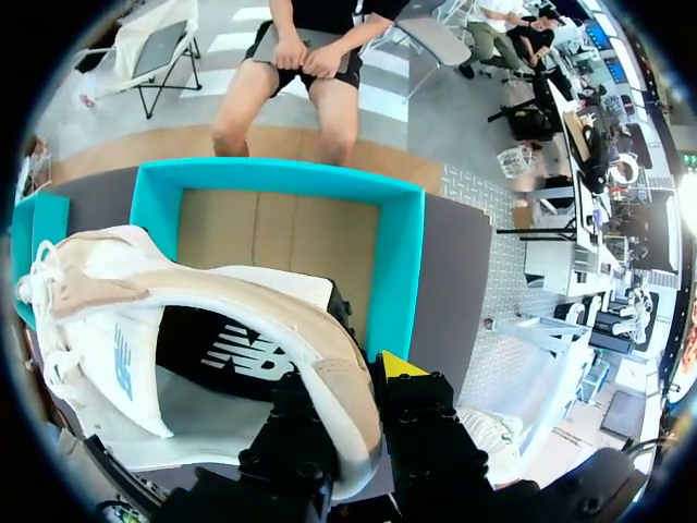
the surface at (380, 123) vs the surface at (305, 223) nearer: The surface at (305, 223)
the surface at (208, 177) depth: 0.8ft
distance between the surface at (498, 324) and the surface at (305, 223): 5.6ft
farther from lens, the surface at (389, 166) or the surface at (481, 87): The surface at (481, 87)
